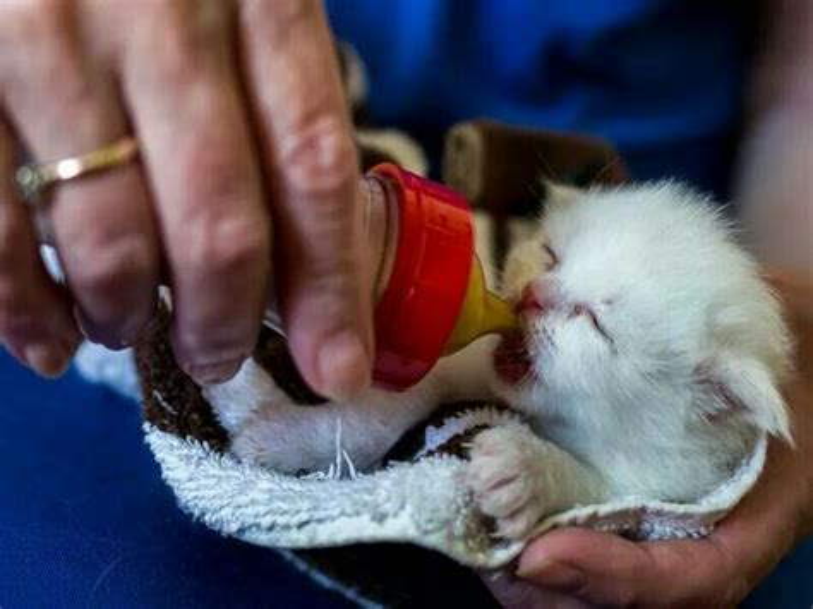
the baby bottle seen at 422,277 measured width = 1.6 inches.
closest to lens, the baby bottle seen at 422,277 or the gold ring seen at 71,168 = The gold ring.
the gold ring seen at 71,168 size along longest axis = 0.8 inches.
